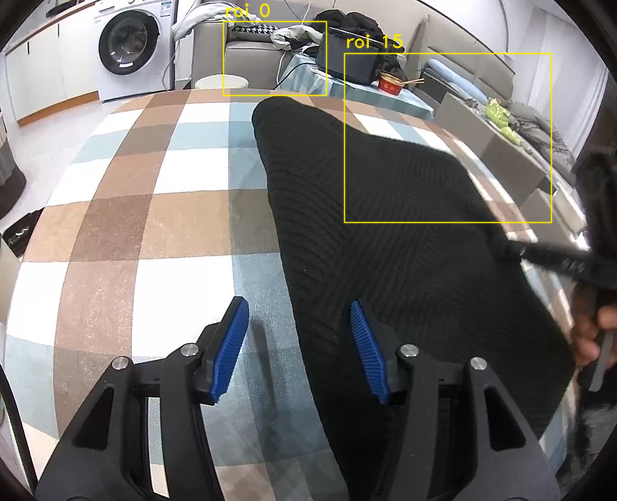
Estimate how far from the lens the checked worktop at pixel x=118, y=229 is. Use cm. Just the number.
15.5
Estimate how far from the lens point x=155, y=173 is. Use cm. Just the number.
19.9
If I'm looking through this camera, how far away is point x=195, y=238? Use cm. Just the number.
17.1
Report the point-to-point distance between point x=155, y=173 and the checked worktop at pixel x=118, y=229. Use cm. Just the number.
7.4
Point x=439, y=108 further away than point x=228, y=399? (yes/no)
Yes.
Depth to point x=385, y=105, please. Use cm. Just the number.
104.6
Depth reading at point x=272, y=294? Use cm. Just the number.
16.1
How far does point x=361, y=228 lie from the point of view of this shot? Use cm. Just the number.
16.4
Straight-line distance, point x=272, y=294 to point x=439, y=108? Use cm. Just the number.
130.7
